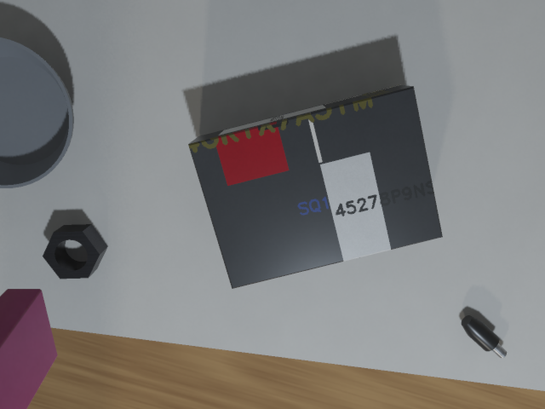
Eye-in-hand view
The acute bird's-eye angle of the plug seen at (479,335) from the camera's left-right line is 42°.
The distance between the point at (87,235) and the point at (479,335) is 0.219 m.
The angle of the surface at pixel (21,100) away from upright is 90°.
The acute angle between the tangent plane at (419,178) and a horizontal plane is 0°.
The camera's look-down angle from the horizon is 76°.
